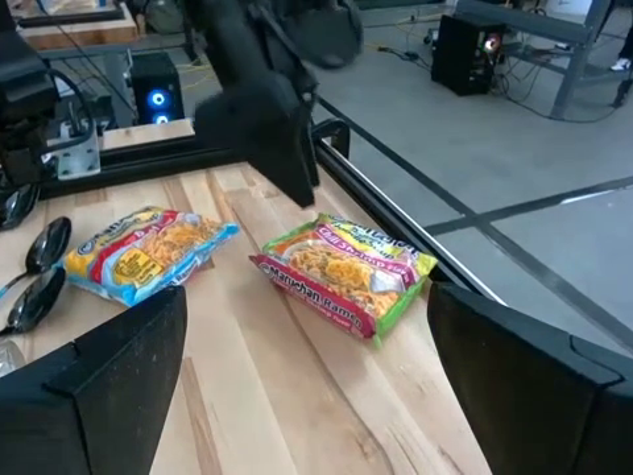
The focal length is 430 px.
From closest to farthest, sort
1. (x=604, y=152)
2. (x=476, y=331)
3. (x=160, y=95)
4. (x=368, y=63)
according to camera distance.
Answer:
(x=476, y=331)
(x=160, y=95)
(x=604, y=152)
(x=368, y=63)

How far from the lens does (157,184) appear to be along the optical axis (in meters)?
0.538

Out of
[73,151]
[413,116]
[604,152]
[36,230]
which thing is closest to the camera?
[36,230]

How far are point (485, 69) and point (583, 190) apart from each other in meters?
1.432

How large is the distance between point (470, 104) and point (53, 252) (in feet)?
10.594

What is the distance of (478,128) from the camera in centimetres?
284.8

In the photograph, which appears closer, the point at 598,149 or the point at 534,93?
the point at 598,149

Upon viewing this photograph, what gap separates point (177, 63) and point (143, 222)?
3.732 m

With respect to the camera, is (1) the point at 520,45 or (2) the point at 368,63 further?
(2) the point at 368,63

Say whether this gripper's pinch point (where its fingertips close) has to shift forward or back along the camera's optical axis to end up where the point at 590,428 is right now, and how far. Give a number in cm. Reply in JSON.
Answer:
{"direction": "back", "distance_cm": 4.1}

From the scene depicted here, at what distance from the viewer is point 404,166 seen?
2.402 m

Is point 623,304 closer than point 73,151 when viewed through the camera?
No

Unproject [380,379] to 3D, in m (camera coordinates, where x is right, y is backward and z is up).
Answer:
(0.047, -0.325, -0.105)

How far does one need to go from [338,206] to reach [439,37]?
3.394 m

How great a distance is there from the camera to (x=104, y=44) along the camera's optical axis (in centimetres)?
132.4

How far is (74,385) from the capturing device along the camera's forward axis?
5.7 cm

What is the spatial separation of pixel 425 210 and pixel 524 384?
2043mm

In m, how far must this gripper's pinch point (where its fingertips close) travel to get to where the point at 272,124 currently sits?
0.166

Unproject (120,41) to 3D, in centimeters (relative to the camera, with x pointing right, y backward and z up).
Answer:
(-63.8, -133.7, 63.9)

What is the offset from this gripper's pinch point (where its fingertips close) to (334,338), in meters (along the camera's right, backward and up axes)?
(0.014, -0.243, -0.064)

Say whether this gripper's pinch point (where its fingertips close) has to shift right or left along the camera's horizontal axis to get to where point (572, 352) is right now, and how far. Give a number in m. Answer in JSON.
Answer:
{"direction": "right", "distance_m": 0.043}

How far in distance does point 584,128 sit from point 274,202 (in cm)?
300.2

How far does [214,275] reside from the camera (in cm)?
40.7

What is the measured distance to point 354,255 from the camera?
0.371m

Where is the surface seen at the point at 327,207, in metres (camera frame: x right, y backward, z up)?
(0.012, -0.504, 0.035)

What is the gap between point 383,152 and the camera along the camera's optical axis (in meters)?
2.544

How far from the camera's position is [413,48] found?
13.931ft
